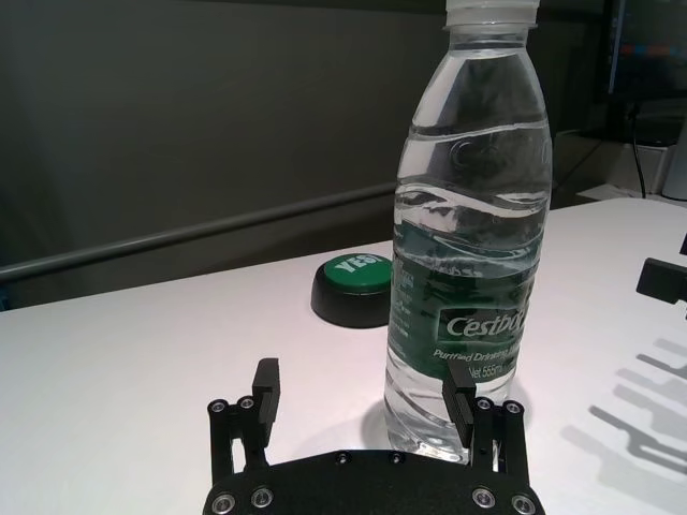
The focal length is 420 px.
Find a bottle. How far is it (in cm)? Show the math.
Position in the image: (473, 192)
Endpoints: (394, 218), (541, 236)
Size in pixels = √((541 − 394)² + (236 − 218)²) = 148 px
Actual size ≈ 6.0 cm
Distance = focal length × actual size / size in pixels = 420 × 6.0 / 148 = 17.0 cm
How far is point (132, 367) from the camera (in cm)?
30.8
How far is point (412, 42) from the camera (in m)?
0.984
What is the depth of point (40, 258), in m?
0.757
